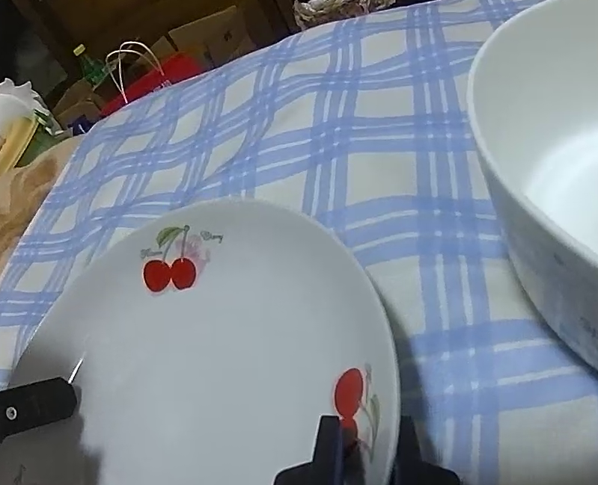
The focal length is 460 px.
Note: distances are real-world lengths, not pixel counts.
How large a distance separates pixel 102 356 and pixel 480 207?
0.574 ft

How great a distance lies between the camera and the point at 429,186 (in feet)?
0.57

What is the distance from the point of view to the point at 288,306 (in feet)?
0.54

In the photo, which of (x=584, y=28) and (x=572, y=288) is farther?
(x=584, y=28)

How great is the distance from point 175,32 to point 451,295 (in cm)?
127.0

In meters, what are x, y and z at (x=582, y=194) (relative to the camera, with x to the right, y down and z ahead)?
(0.101, -0.021, 0.144)

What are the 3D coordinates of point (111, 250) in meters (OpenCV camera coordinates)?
(-0.090, 0.001, 0.209)

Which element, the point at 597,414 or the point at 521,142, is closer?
the point at 597,414

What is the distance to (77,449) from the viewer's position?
174 mm

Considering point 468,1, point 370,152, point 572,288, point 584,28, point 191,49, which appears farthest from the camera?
point 191,49

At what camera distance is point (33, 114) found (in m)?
0.80

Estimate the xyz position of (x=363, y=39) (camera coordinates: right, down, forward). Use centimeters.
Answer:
(3.6, -13.0, 27.1)

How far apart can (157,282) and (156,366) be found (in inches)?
1.52

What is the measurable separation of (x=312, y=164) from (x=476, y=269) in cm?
9.6

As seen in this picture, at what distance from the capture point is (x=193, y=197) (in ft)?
0.82

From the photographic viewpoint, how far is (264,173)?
0.23 m

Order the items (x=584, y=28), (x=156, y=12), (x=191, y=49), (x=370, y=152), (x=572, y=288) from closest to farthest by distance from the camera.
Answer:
(x=572, y=288) → (x=584, y=28) → (x=370, y=152) → (x=191, y=49) → (x=156, y=12)

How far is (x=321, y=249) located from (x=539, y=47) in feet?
0.34

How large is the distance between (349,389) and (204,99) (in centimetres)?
26.2

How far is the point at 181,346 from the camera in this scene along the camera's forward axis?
7.17 inches

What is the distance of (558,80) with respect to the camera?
13.8 cm

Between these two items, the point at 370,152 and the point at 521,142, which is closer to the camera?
the point at 521,142

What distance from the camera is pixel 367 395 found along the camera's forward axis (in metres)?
0.12
